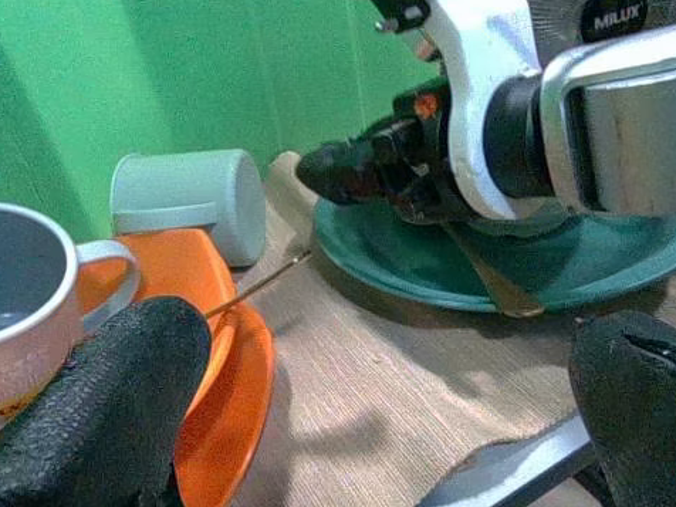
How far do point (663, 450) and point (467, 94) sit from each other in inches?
6.42

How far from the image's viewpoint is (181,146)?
43.6cm

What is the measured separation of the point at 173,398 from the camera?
8.4 cm

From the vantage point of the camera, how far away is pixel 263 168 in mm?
473

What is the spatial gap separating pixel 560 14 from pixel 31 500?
77.5 cm

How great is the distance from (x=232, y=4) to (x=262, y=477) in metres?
0.323

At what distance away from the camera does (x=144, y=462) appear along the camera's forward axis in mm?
73

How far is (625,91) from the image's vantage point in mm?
168

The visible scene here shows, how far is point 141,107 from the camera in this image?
413mm

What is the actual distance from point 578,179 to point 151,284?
21.1 centimetres

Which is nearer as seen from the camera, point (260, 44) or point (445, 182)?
point (445, 182)

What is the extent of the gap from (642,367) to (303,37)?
16.28 inches

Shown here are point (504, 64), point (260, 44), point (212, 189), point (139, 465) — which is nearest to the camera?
point (139, 465)

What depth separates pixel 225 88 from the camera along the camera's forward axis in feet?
1.425

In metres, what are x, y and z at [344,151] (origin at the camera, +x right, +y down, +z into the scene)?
(0.003, -0.049, 0.285)

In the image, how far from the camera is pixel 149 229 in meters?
0.323

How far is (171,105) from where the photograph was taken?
42.1 cm

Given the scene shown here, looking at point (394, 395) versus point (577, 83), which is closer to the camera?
point (577, 83)

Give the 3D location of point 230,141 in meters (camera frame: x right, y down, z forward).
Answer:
(-0.083, -0.086, 0.452)

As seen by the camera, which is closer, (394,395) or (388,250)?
(394,395)

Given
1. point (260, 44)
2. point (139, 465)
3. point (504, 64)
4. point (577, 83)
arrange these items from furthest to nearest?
point (260, 44), point (504, 64), point (577, 83), point (139, 465)

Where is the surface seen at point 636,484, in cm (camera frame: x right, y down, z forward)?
(4.1, 3.2, 7.8)

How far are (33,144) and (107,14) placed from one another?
98 millimetres
